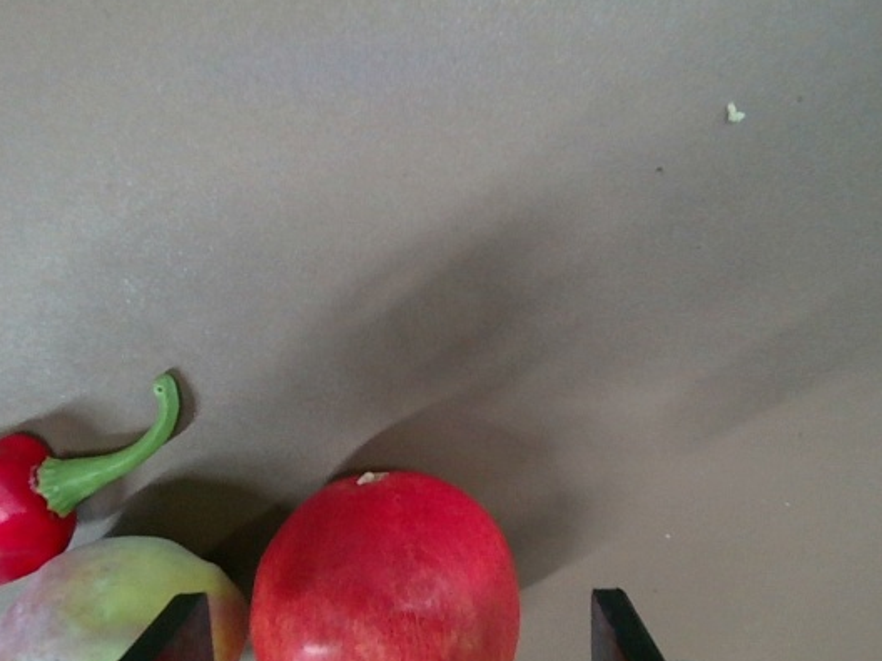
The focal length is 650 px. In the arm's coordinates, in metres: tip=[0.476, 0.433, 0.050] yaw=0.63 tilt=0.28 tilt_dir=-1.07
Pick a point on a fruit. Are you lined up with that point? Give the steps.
Fruit: at (386, 591)
Going straight down, the gripper lands at: (402, 603)
Error right in the picture ≈ -0.002 m
Error up in the picture ≈ 0.010 m
Picture right, in the arm's axes = (cos(yaw), sin(yaw)) = (cos(0.63), sin(0.63)) = (0.808, 0.589)
Picture up, in the arm's axes = (-sin(yaw), cos(yaw)) = (-0.589, 0.808)
Move = error right × picture right + error up × picture up = -0.002 × (0.808, 0.589) + 0.010 × (-0.589, 0.808) = (-0.008, 0.007) m
New position = tip + move = (0.476, 0.433) + (-0.008, 0.007) = (0.468, 0.440) m
Distance to move = √((-0.008)² + 0.007²) = 0.011 m
Lined up (within 0.02 m)? 0.011 < 0.02, so yes
